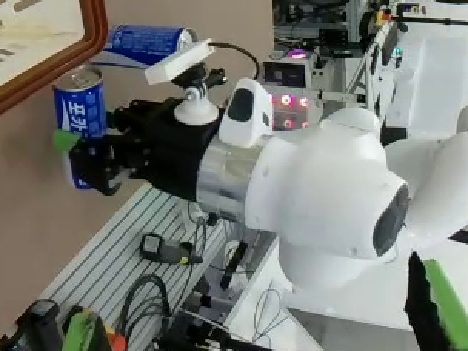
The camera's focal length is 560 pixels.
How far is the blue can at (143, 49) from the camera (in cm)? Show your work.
Physical size ≈ 4.8 cm
Edges: (143, 67), (145, 25)
Apparent size = √((145 - 143)² + (67 - 25)²) = 42 px
Distance = focal length × physical size / apparent size = 560 × 4.8 / 42 = 64.0 cm
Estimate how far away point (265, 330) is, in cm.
147.2
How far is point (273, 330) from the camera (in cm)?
149.3
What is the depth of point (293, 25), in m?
2.99
